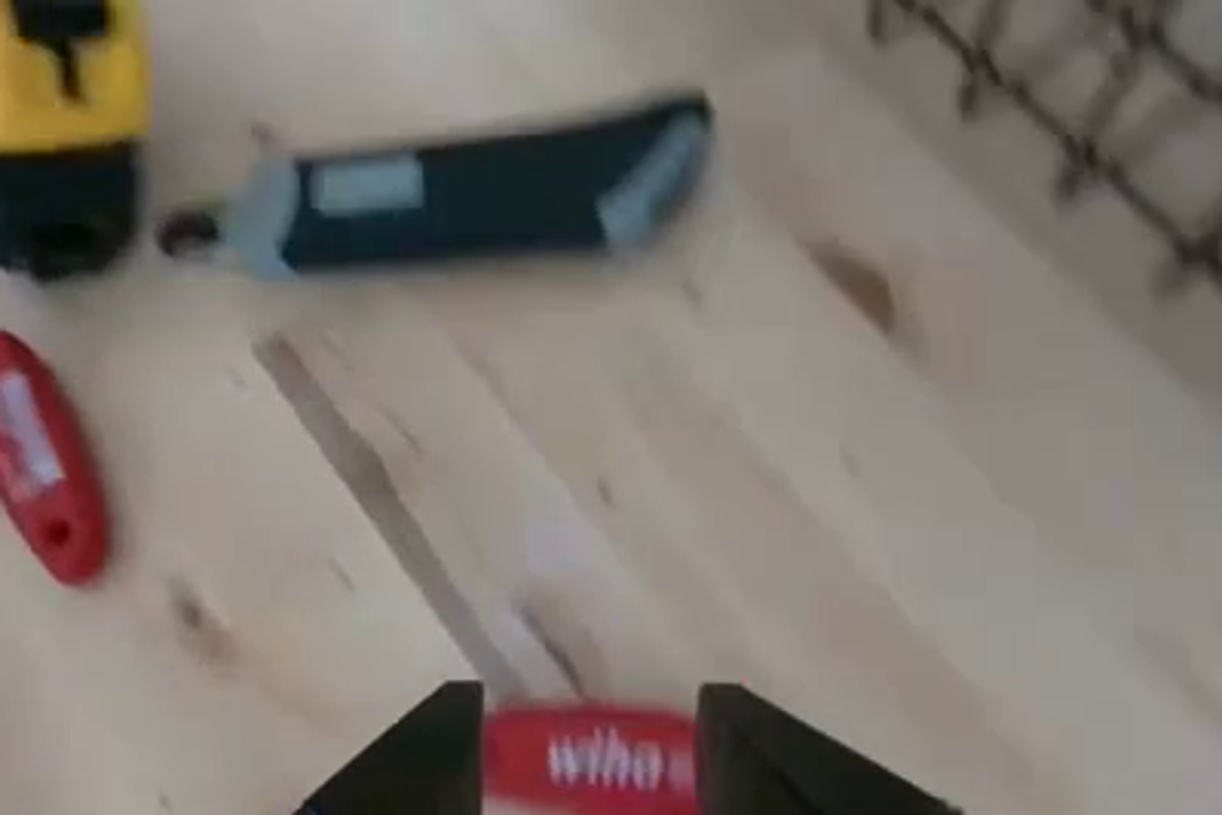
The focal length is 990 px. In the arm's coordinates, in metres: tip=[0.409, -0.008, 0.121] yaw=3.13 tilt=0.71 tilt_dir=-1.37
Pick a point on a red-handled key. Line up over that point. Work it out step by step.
Red-handled key: pixel (589, 764)
Going straight down, the gripper lands at: (643, 795)
Error right in the image ≈ -0.012 m
Error up in the image ≈ 0.007 m
Image right, in the arm's axes = (cos(yaw), sin(yaw)) = (cos(3.13), sin(3.13)) = (-1.000, 0.012)
Image up, in the arm's axes = (-sin(yaw), cos(yaw)) = (-0.012, -1.000)
Move = error right * image right + error up * image up = -0.012 * (-1.000, 0.012) + 0.007 * (-0.012, -1.000) = (0.012, -0.007) m
Goal = tip + move = (0.409, -0.008) + (0.012, -0.007) = (0.421, -0.015) m
Distance to move = sqrt(0.012^2 + (-0.007)^2) = 0.014 m
Lined up to begin with (within 0.02 m)? 0.014 < 0.02, so yes
